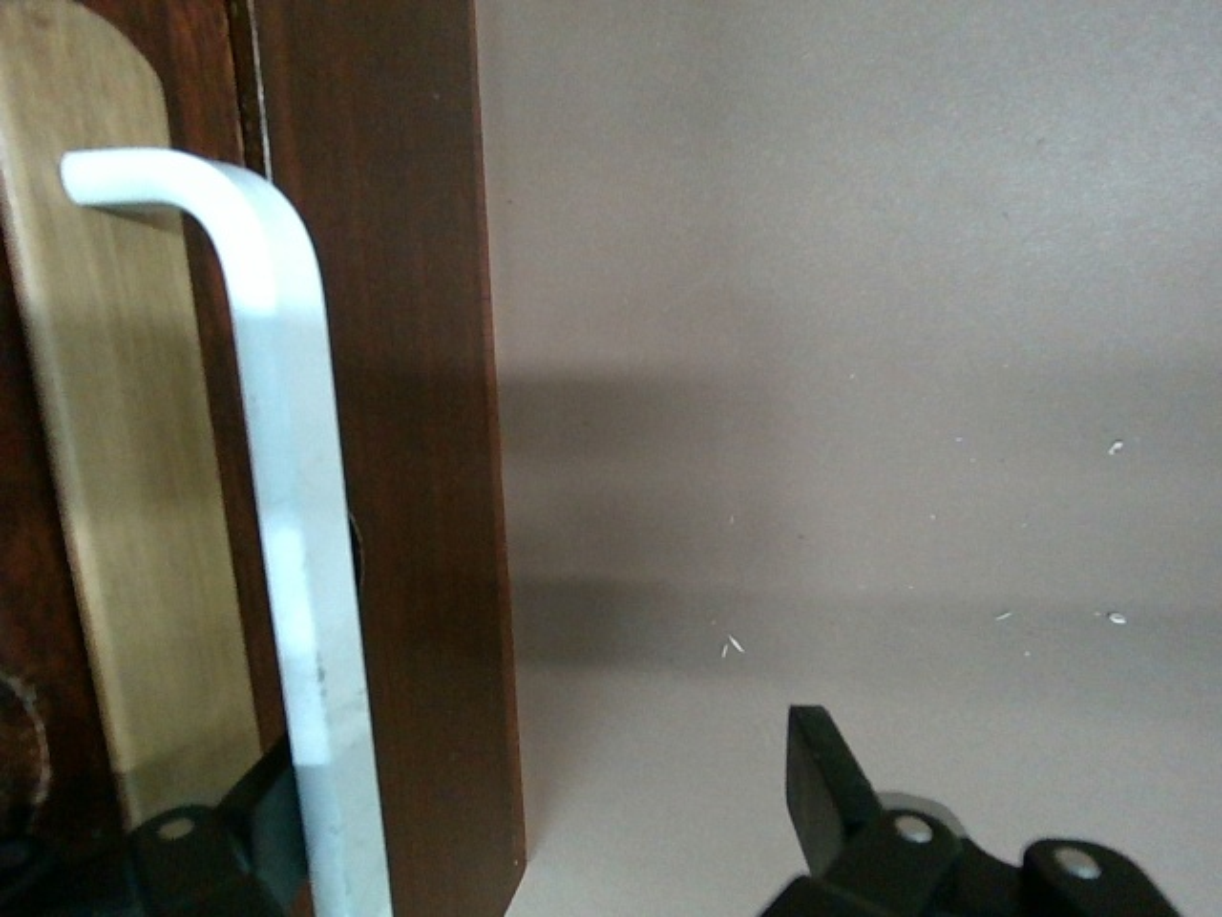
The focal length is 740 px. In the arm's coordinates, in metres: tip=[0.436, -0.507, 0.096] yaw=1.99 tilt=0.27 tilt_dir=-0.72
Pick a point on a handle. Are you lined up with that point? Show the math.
Handle: pixel (287, 497)
Going straight down, the gripper lands at: (660, 582)
Error right in the picture ≈ -0.025 m
Error up in the picture ≈ 0.068 m
Picture right, in the arm's axes = (cos(yaw), sin(yaw)) = (cos(1.99), sin(1.99)) = (-0.407, 0.913)
Picture up, in the arm's axes = (-sin(yaw), cos(yaw)) = (-0.913, -0.407)
Move = error right * picture right + error up * picture up = -0.025 * (-0.407, 0.913) + 0.068 * (-0.913, -0.407) = (-0.052, -0.051) m
New position = tip + move = (0.436, -0.507) + (-0.052, -0.051) = (0.384, -0.558) m
Length of the move = sqrt((-0.052)^2 + (-0.051)^2) = 0.073 m
Lined up (within 0.02 m)? 0.073 >= 0.02, so no
